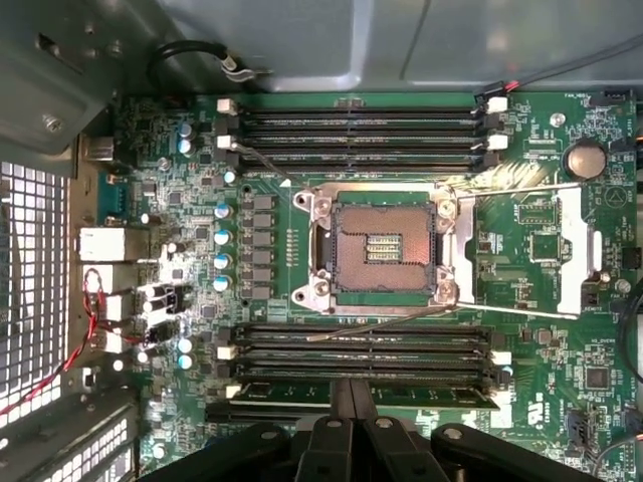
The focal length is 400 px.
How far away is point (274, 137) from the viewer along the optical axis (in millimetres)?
231

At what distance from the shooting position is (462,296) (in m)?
0.215

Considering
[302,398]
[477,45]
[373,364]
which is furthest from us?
[373,364]

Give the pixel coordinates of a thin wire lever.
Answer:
(372,323)

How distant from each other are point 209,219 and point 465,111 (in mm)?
160

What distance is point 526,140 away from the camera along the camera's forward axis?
0.226 m

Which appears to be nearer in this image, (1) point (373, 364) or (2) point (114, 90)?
(2) point (114, 90)

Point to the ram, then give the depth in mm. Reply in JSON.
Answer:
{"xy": [432, 396], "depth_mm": 207}

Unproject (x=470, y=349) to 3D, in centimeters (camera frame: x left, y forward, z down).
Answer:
(-8.4, 22.1, 5.9)

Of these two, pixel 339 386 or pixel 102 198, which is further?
pixel 102 198

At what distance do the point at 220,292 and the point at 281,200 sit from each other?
0.065m

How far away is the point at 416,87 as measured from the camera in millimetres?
225

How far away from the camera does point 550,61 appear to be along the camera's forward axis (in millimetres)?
194

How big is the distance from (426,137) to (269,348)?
15.1 centimetres

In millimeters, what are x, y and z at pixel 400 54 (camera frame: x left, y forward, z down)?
(-39, 191, -93)

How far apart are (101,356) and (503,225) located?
24.2cm

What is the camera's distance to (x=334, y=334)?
225 millimetres

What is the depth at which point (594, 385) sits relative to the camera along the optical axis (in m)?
0.221

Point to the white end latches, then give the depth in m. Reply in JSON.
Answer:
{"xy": [228, 353], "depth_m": 0.212}

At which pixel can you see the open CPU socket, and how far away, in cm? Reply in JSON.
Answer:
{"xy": [380, 247], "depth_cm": 22.8}

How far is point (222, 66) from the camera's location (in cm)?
20.6
